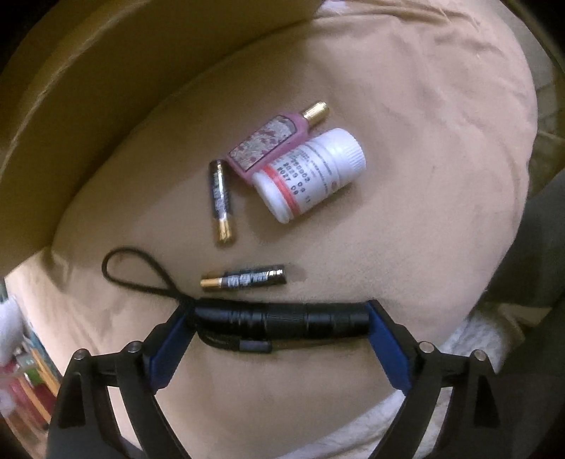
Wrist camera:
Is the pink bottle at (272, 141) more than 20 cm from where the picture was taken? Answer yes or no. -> no
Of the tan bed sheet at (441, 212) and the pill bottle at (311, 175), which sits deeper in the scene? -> the tan bed sheet
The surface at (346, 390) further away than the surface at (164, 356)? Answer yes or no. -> yes
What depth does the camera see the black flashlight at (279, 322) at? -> Roughly 9.4 cm from the viewpoint.
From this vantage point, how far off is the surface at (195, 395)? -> 10.9 cm from the camera.
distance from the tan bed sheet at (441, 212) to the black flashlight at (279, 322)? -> Around 11.3 cm, point to point.
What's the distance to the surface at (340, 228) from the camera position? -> 10.5 cm or so.
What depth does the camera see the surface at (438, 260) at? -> It's about 10.6 cm away.
